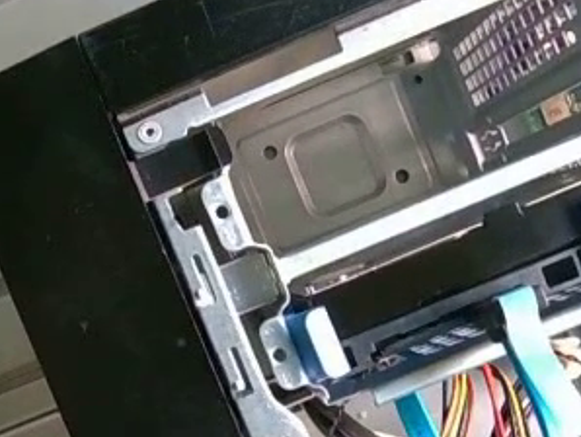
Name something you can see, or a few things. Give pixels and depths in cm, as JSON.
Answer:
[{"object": "disk", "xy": [426, 311], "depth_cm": 18.9}]

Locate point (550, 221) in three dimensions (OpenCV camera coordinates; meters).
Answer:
(0.060, 0.001, 0.193)

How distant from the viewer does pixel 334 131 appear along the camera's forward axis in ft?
1.13

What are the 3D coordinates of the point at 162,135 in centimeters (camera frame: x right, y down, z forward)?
(-2.8, -1.8, 17.1)

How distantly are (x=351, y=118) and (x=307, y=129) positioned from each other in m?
0.02

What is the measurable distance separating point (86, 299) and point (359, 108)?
20.8 cm

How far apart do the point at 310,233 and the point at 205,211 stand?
0.16 metres

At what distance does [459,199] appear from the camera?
0.628ft

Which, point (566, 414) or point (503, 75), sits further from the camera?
point (503, 75)

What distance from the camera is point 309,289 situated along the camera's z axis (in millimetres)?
194

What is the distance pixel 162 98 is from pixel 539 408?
4.22 inches

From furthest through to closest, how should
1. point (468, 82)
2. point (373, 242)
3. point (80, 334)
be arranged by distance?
point (468, 82)
point (373, 242)
point (80, 334)

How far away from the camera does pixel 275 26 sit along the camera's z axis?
0.557 ft

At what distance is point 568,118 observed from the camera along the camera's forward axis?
0.864 ft

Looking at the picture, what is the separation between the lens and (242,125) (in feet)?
1.11

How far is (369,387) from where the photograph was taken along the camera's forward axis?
7.59 inches

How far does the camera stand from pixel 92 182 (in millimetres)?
163

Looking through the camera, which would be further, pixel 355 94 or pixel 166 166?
pixel 355 94
